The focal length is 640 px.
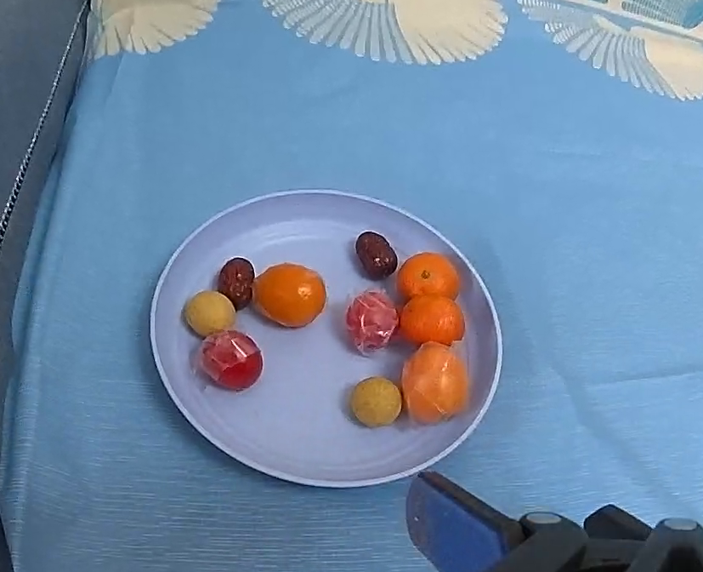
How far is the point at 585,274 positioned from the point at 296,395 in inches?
9.20

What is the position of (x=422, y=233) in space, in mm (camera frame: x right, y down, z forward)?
(47, -34, 411)

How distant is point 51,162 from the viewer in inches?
17.15

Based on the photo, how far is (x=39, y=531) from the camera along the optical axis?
0.265 meters

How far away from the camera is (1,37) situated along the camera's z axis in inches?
14.04

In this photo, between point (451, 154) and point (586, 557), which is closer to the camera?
point (586, 557)

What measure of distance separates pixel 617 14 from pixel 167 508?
0.750m

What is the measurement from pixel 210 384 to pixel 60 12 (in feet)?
1.175

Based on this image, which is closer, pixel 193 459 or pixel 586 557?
pixel 586 557

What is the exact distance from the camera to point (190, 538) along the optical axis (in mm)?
287

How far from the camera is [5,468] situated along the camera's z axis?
0.911ft

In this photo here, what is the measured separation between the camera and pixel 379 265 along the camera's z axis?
39.9 centimetres

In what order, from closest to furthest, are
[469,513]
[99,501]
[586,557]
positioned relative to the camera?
[586,557]
[469,513]
[99,501]

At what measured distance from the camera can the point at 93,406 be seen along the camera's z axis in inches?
12.41

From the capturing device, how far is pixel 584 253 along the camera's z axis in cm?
45.4

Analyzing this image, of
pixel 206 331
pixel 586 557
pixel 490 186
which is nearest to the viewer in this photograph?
pixel 586 557

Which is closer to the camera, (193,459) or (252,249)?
(193,459)

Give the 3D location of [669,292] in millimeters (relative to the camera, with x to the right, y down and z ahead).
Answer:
(248, 1, 443)

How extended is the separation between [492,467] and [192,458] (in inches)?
6.50

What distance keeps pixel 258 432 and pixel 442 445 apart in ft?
0.323

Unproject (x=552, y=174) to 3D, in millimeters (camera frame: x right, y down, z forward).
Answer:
(171, -92, 504)

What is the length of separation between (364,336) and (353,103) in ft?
0.817

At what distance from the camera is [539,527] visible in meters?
0.102
